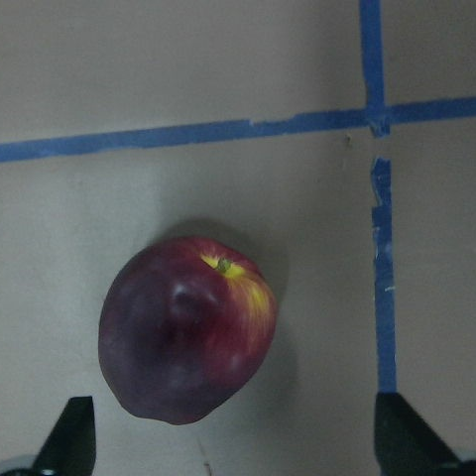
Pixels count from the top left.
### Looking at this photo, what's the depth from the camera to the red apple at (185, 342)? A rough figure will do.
About 190 mm.

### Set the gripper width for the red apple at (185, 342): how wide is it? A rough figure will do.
About 87 mm.

